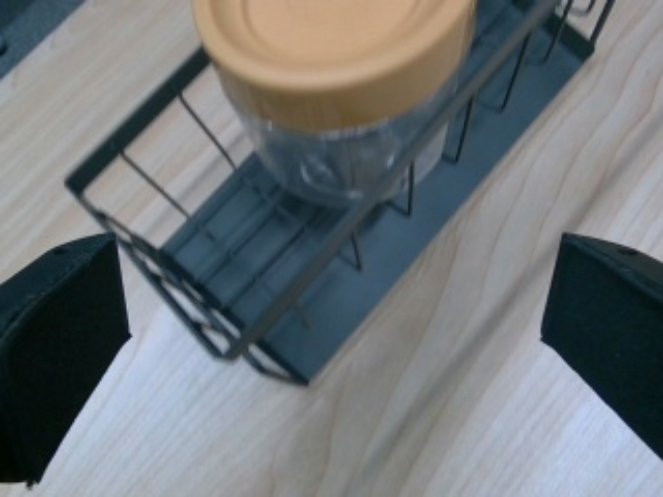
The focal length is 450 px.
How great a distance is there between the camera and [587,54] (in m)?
0.245

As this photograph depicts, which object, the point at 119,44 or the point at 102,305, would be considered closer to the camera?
the point at 102,305

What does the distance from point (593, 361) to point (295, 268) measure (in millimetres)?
153

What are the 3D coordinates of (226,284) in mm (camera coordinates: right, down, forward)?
(-55, 19, 231)

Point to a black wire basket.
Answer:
(210, 270)

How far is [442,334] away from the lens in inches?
8.39

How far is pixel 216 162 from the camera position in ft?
0.877

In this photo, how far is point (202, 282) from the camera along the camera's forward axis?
0.235 metres

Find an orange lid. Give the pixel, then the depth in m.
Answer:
(334, 83), 0.110 m

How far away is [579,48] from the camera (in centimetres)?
24.5

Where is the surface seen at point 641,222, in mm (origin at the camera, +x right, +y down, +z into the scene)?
(142, -12, 218)

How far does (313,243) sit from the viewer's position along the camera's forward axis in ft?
0.738

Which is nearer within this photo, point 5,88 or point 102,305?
point 102,305

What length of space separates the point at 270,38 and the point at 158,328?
6.66 inches

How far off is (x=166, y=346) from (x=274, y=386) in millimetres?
63

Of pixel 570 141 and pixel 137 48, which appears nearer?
pixel 570 141

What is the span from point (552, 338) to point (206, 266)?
18.6 cm

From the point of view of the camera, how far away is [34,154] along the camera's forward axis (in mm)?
294

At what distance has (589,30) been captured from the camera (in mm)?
260
